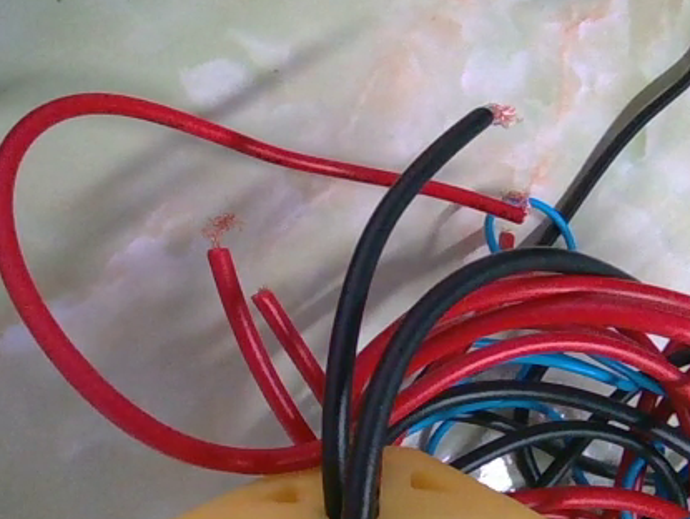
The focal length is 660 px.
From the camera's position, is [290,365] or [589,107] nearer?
[290,365]

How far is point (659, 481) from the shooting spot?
0.12 metres

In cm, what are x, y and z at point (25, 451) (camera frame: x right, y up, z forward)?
(-5.7, -3.4, 11.7)

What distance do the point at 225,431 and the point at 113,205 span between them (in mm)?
49

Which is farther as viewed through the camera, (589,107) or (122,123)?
(589,107)

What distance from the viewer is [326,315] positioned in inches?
5.31

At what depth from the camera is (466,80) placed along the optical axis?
0.15m

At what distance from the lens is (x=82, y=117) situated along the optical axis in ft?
0.41

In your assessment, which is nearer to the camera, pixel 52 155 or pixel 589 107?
pixel 52 155

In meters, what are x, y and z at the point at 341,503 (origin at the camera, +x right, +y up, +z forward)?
(0.000, -0.027, 0.073)

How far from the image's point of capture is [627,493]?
10.7cm

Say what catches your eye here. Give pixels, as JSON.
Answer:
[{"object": "doubled black strand", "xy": [368, 270]}]

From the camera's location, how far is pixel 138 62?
0.425 ft

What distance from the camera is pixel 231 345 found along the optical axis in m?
0.13

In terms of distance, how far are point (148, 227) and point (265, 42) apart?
46mm

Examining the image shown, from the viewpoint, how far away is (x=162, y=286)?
0.13 metres

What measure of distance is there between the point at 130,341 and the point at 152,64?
0.06 meters

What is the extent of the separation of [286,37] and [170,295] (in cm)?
6.0
